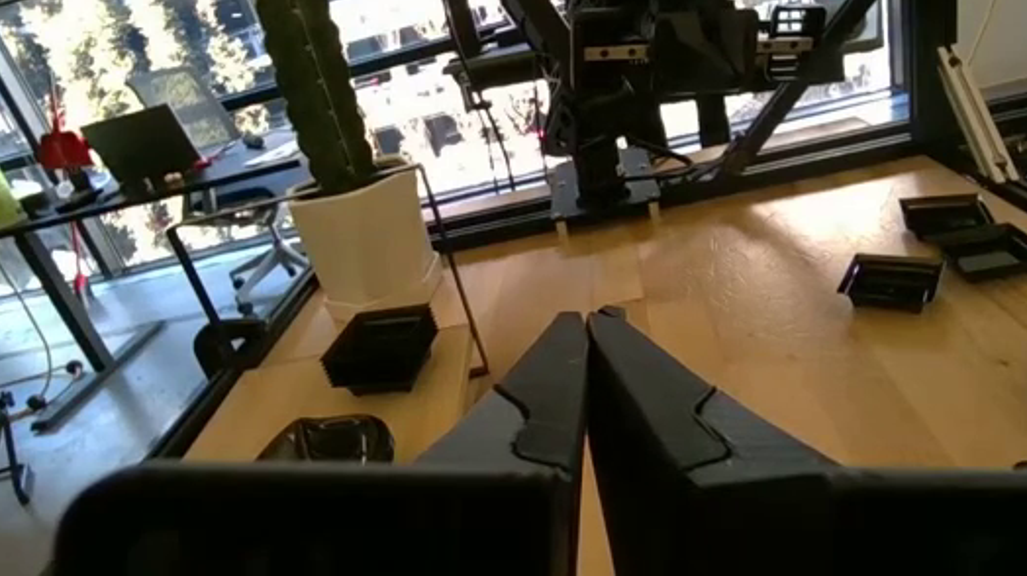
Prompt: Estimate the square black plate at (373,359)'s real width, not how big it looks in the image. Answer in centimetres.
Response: 7.8 centimetres

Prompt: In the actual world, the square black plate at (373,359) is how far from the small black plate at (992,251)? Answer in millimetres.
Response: 471 millimetres

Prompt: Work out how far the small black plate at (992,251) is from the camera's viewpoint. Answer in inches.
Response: 18.8 inches

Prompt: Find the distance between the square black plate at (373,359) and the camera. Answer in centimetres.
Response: 45.8 centimetres

